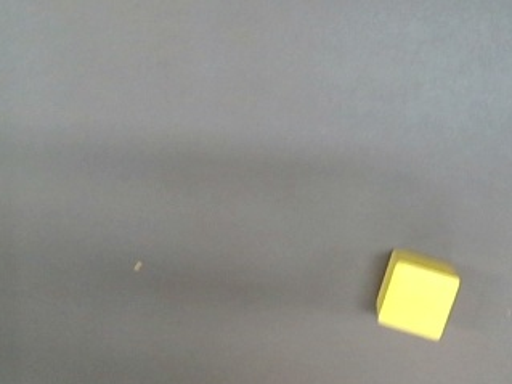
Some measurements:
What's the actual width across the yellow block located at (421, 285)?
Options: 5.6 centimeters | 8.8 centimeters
5.6 centimeters
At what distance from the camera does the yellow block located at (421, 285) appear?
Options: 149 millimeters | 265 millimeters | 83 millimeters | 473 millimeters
473 millimeters
